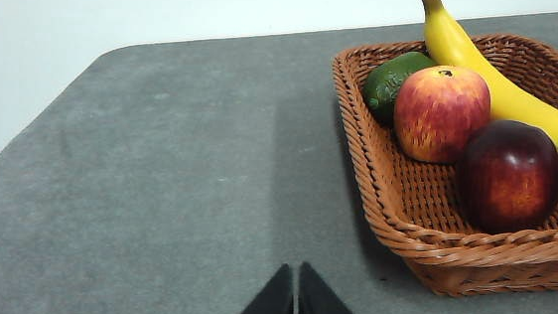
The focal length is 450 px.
Of left or right, which half of the picture contains the banana?
[a] right
[b] left
[a]
Scanning the photo bottom row first and moving up, which gets encountered later, the banana or the red-yellow apple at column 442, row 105?
[a] the red-yellow apple
[b] the banana
[b]
Taking max over x of the image's centre point and the banana, which would be picked, the centre or the object?
[a] the centre
[b] the object
[b]
